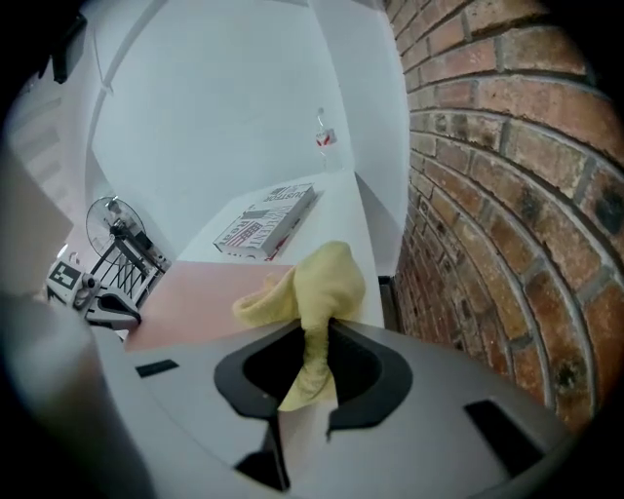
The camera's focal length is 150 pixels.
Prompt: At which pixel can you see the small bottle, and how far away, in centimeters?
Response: (321, 132), 40.9 cm

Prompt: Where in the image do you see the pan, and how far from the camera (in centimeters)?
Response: No pan in view, so I can't say.

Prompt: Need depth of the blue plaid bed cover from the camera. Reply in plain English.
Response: No blue plaid bed cover in view, so I can't say.

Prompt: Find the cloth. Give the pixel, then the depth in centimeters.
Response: (313, 283), 11.0 cm

